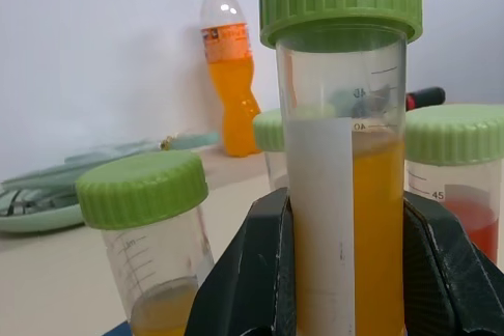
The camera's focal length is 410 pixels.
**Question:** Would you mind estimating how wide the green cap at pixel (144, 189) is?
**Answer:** roughly 3.4 cm

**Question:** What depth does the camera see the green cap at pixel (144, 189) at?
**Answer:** roughly 10.8 cm

